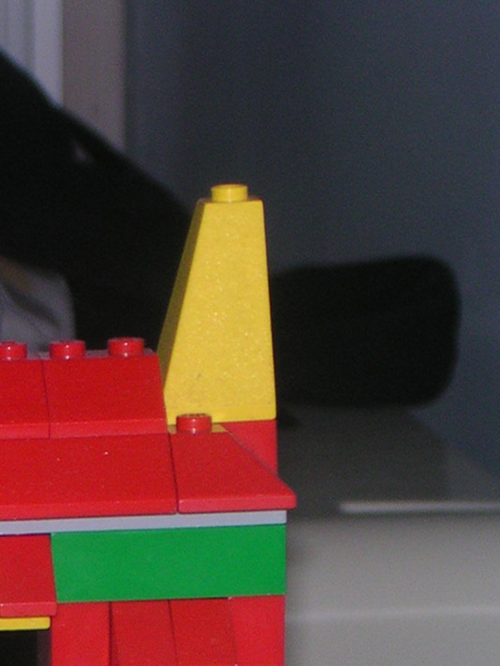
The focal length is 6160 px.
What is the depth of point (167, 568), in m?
0.838
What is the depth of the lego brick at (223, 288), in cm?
84.7
